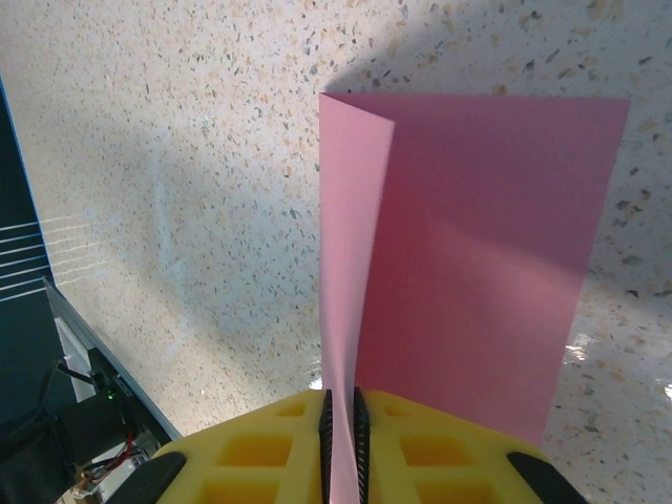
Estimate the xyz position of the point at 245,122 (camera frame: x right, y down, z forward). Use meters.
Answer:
(-0.041, -0.060, 0.184)

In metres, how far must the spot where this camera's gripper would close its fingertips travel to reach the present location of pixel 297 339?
0.111

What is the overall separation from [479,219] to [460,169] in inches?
0.61

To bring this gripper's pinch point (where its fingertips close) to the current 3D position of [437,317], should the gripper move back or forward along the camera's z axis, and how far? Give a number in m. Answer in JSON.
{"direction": "forward", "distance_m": 0.045}

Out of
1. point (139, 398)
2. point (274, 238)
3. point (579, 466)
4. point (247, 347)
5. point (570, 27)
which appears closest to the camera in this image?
point (570, 27)

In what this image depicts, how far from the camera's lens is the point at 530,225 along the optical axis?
109 millimetres

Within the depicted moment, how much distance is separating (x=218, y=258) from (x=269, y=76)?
4.32 inches

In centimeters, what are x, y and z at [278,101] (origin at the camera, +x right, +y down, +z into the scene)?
(-2.4, -6.2, 16.5)

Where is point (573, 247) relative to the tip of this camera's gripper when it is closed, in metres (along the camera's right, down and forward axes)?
(0.059, -0.037, 0.011)

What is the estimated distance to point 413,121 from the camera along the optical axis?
0.125m

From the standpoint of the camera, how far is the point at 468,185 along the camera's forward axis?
11.8 centimetres

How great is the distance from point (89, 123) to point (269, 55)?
233 mm

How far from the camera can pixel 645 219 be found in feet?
0.304

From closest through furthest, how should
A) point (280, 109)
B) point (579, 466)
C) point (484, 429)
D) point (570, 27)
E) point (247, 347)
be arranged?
point (484, 429)
point (570, 27)
point (579, 466)
point (280, 109)
point (247, 347)

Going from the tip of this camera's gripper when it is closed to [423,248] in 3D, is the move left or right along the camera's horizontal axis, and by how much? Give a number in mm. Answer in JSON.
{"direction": "right", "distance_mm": 27}

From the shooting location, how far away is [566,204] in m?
0.102

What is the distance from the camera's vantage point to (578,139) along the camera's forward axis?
0.096 metres

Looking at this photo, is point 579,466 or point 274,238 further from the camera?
point 274,238

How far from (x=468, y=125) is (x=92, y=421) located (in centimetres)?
47.5

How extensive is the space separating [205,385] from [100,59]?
239 millimetres

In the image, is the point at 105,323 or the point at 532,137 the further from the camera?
the point at 105,323

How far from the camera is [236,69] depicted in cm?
17.8

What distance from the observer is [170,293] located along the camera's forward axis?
30.0 cm

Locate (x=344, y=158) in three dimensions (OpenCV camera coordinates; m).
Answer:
(0.003, -0.035, 0.147)

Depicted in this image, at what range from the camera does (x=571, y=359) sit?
4.43 inches

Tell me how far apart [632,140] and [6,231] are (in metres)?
0.752

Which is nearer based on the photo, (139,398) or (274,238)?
(274,238)
